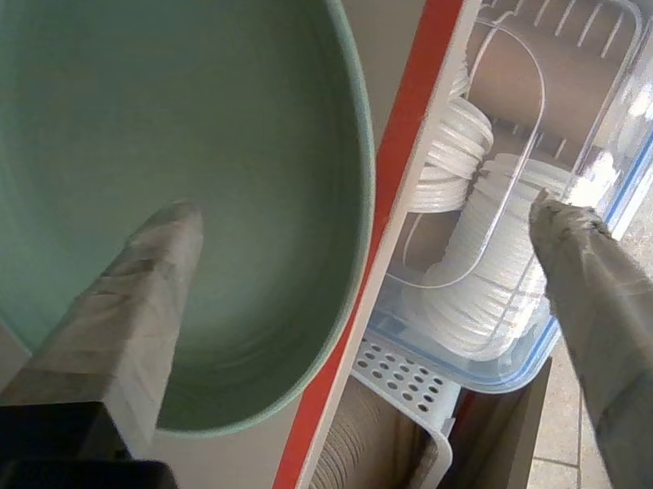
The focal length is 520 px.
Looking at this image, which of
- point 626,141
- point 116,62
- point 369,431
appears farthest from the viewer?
point 369,431

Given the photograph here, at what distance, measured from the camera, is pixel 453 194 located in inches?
14.37

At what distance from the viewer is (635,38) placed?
277 millimetres

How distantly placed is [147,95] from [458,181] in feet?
0.776

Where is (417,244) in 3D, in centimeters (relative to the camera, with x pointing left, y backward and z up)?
(-6.9, -38.6, -0.1)

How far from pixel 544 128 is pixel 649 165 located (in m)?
0.068

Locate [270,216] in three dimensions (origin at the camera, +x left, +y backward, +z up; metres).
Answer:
(0.019, -0.172, 0.009)

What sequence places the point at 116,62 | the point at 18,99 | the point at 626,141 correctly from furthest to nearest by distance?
1. the point at 626,141
2. the point at 18,99
3. the point at 116,62

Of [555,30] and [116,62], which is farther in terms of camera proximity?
[555,30]

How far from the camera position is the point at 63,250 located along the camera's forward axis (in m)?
0.229

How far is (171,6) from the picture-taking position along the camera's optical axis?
6.52 inches

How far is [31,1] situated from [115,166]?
0.230ft

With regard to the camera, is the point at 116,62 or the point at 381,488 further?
the point at 381,488

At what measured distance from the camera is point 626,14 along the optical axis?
0.919 feet

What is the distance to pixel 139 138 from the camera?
0.197 meters

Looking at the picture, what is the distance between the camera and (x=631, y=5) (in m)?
0.276

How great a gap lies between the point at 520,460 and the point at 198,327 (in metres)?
0.352

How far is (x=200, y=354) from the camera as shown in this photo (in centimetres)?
19.2

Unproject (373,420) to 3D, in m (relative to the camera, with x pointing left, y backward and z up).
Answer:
(-0.044, -0.478, -0.165)

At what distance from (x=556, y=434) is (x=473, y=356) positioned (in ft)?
1.331

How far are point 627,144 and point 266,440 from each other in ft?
0.818

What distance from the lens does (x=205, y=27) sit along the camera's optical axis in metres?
0.161
